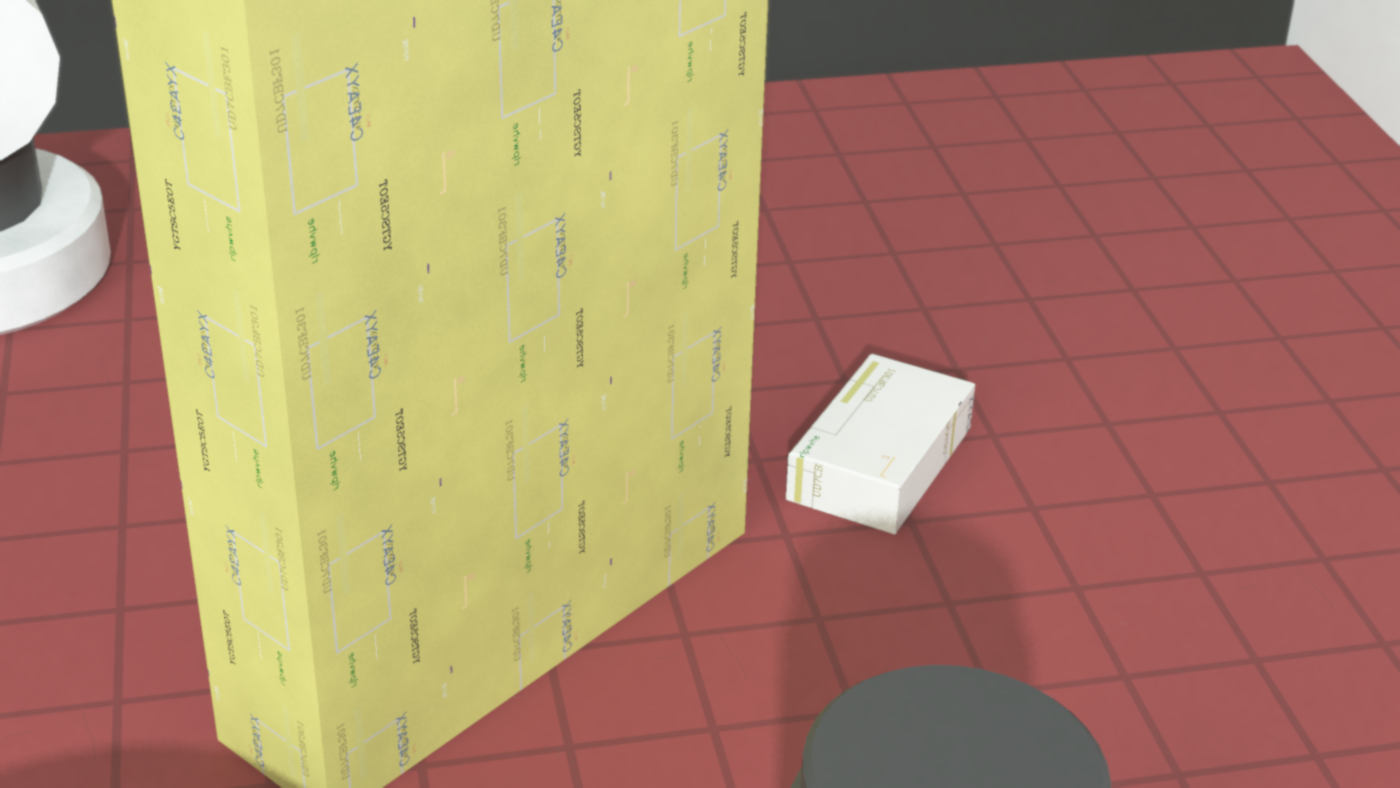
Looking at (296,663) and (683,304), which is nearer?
(296,663)

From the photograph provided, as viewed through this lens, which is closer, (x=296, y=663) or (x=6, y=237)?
(x=296, y=663)

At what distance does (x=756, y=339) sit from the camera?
88.7 centimetres

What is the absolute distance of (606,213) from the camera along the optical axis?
0.64 meters

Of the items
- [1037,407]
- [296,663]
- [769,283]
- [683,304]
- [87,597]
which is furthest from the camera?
[769,283]

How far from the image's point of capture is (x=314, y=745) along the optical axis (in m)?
0.64

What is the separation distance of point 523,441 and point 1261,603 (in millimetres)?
278

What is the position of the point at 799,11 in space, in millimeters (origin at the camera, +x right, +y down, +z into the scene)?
(142, -547, 3046)

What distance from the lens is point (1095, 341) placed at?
35.10 inches

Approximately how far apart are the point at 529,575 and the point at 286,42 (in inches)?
8.86

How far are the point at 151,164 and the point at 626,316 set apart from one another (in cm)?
16.6

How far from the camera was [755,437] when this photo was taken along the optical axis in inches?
32.63

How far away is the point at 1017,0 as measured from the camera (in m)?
3.10

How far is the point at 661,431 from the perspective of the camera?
2.327 ft

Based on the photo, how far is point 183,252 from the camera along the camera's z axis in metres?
0.57

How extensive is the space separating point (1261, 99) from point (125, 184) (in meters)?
0.56

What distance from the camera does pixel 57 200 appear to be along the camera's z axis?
0.90 m

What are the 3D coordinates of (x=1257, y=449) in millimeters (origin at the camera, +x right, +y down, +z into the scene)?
(217, 22, 830)

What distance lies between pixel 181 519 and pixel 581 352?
0.20 meters

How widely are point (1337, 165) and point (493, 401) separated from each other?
1.806 ft

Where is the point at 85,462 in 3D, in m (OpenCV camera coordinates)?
(-0.232, 0.026, 0.805)

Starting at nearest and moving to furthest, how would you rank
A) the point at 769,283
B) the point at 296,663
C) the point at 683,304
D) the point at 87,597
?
the point at 296,663 → the point at 683,304 → the point at 87,597 → the point at 769,283

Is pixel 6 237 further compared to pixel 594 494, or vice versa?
pixel 6 237
